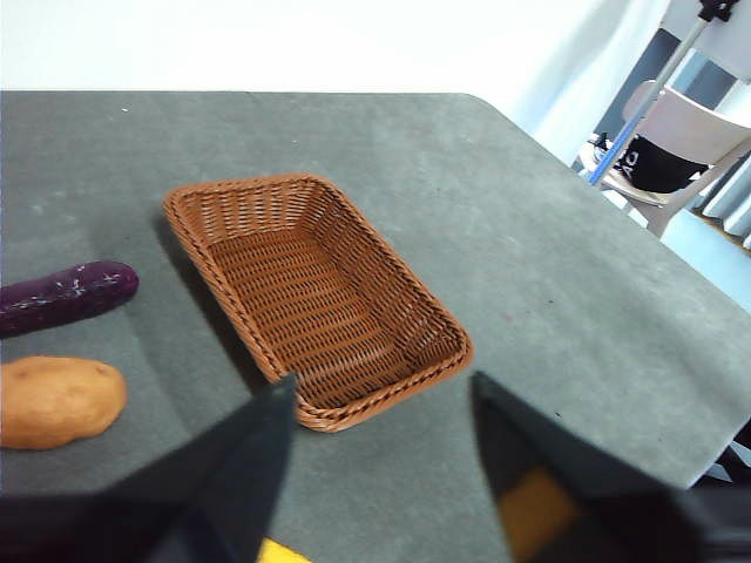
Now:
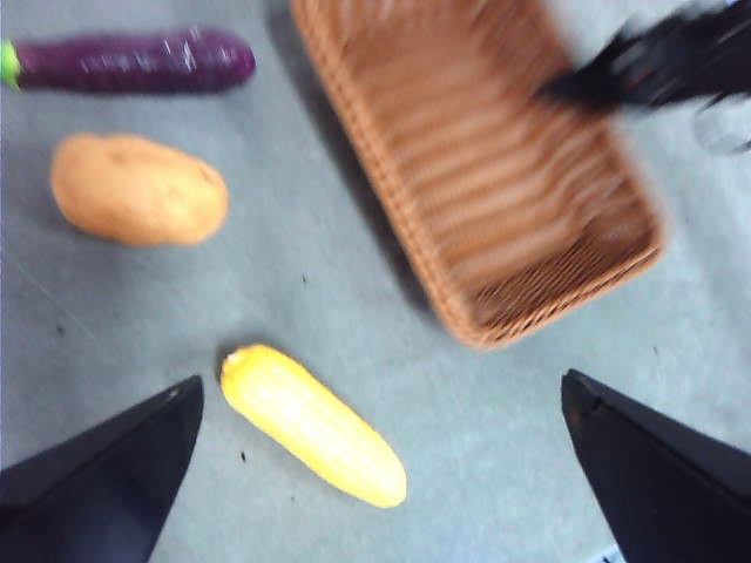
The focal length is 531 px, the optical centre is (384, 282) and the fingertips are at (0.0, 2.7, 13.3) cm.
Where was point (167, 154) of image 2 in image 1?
[64, 361]
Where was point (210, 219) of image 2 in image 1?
[111, 405]
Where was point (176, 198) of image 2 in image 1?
[76, 394]
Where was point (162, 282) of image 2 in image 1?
[78, 476]
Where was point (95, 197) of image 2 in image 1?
[6, 412]
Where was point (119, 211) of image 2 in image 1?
[25, 418]
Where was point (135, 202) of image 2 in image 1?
[39, 406]
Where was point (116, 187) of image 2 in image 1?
[22, 397]
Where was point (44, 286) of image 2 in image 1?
out of view
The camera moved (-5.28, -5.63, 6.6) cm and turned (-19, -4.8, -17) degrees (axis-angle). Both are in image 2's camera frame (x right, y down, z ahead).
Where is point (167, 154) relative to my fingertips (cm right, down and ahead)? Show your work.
Same point in image 1: (64, 361)
Lens distortion: small
Without the rotation = (64, 361) rotated by (19, 4.8, 17) degrees = (129, 96)
Parallax in y = 96 - 154 = -58 px
Pixels from centre = 96 - 282 = -186 px
Depth = (focal length * move down - pixels from centre * move ahead) / parallax = (531 * (-5.63) - (-186) * 6.6) / (-58) = (-2989.53 - (-1227.6)) / (-58) = -1761.93 / (-58) = 30.4 cm
Right of the camera = (x - centre x) * depth / focal length = (167 - 384) * 30.4 / 531 = -12.4 cm
Down from the camera = (y - centre y) * depth / focal length = (154 - 282) * 30.4 / 531 = -7.3 cm
From the fingertips = (right, down, depth) - fingertips = (-12.4, -7.3, 30.4) - (0.0, 2.7, 13.3) = (-12.4, -10.0, 17.1) cm
Would closing now pinch that exact spot? no
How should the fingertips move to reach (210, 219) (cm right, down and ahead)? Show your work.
Same point in image 1: (111, 405)
Lens distortion: small
Without the rotation = (111, 405) rotated by (19, 4.8, 17) degrees = (167, 152)
Parallax in y = 152 - 219 = -67 px
Pixels from centre = 152 - 282 = -130 px
Depth = (focal length * move down - pixels from centre * move ahead) / parallax = (531 * (-5.63) - (-130) * 6.6) / (-67) = (-2989.53 - (-858)) / (-67) = -2131.53 / (-67) = 31.8 cm
Right of the camera = (x - centre x) * depth / focal length = (210 - 384) * 31.8 / 531 = -10.4 cm
Down from the camera = (y - centre y) * depth / focal length = (219 - 282) * 31.8 / 531 = -3.8 cm
From the fingertips = (right, down, depth) - fingertips = (-10.4, -3.8, 31.8) - (0.0, 2.7, 13.3) = (-10.4, -6.5, 18.5) cm
Would closing now pinch that exact spot? no
